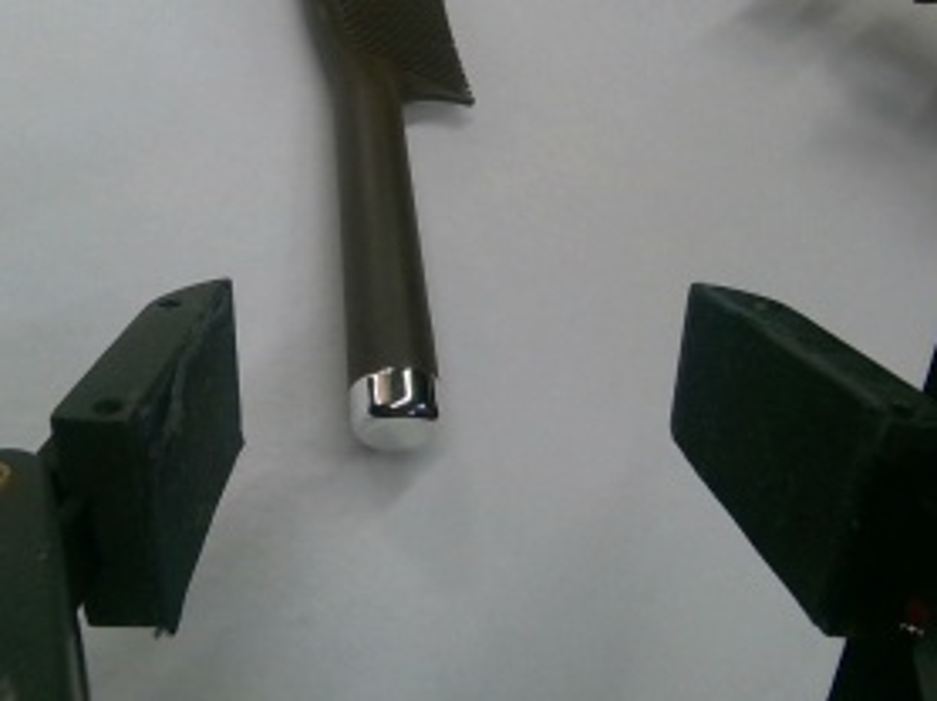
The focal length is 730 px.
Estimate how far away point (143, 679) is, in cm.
12.3
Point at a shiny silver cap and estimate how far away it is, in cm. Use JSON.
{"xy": [392, 395], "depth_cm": 14.7}
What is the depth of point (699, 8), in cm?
32.9
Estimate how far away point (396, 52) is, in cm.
21.8
